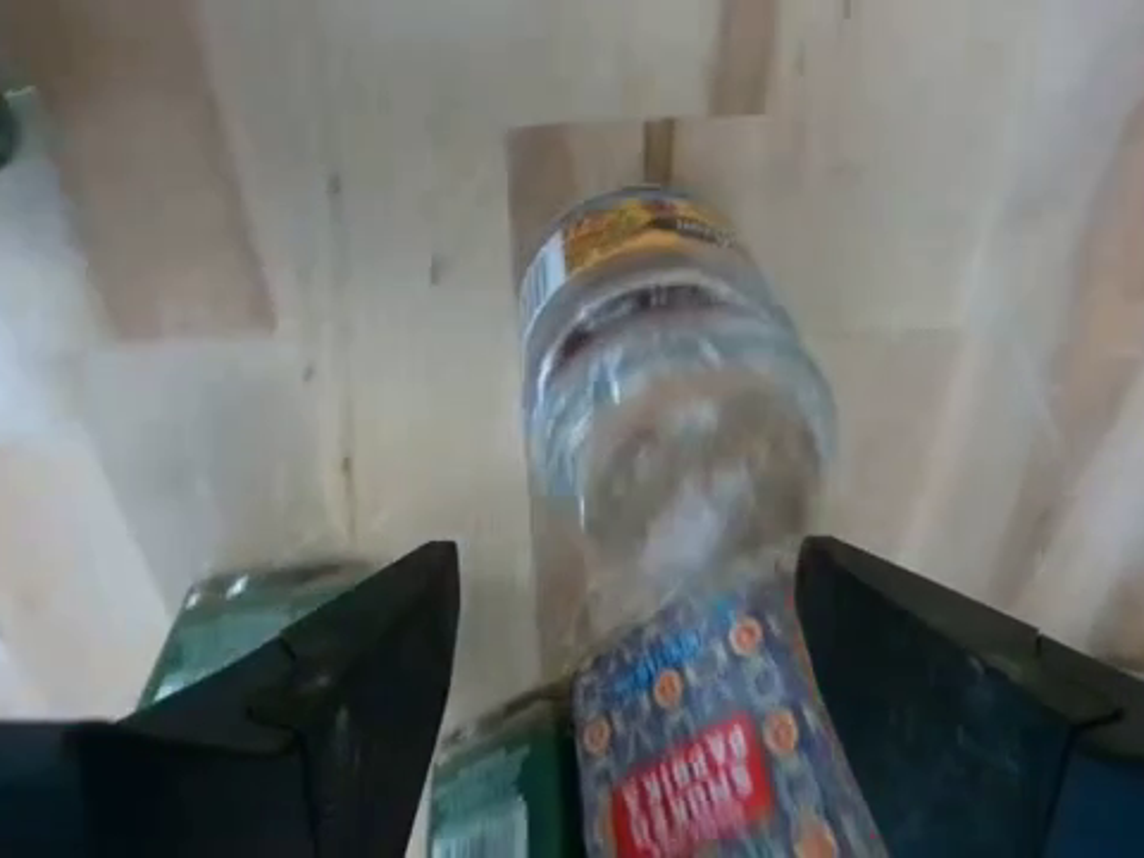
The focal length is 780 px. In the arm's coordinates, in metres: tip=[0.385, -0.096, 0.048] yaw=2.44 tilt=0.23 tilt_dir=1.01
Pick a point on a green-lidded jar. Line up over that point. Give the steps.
Green-lidded jar: pixel (506, 813)
Going straight down, the gripper lands at: (595, 397)
Error right in the image ≈ -0.021 m
Error up in the image ≈ -0.094 m
Image right, in the arm's axes = (cos(yaw), sin(yaw)) = (cos(2.44), sin(2.44)) = (-0.764, 0.645)
Image up, in the arm's axes = (-sin(yaw), cos(yaw)) = (-0.645, -0.764)
Move = error right × image right + error up × image up = -0.021 × (-0.764, 0.645) + (-0.094) × (-0.645, -0.764) = (0.077, 0.058) m
Goal = tip + move = (0.385, -0.096) + (0.077, 0.058) = (0.462, -0.038) m
Distance to move = √(0.077² + 0.058²) = 0.096 m
Lined up already (within 0.02 m)? 0.096 ≥ 0.02, so no
